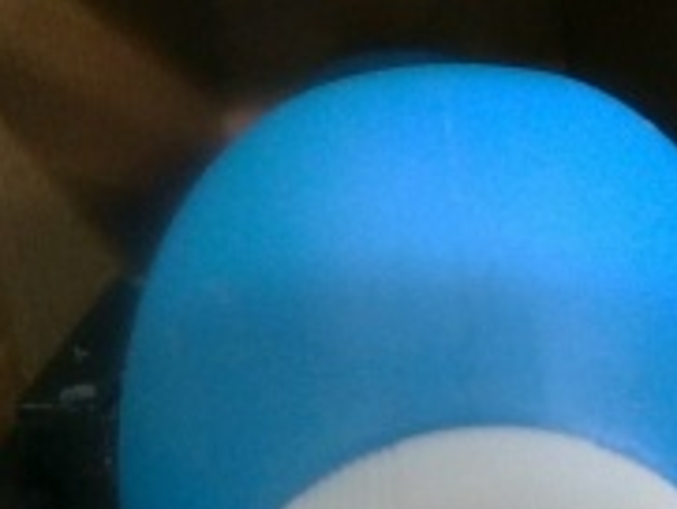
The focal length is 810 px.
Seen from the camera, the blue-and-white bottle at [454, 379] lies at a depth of 6.5cm.
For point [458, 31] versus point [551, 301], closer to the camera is point [551, 301].
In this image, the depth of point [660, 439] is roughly 6.7cm.
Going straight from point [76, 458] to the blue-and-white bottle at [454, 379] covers 3.7cm.
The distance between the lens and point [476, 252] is 6.7cm.
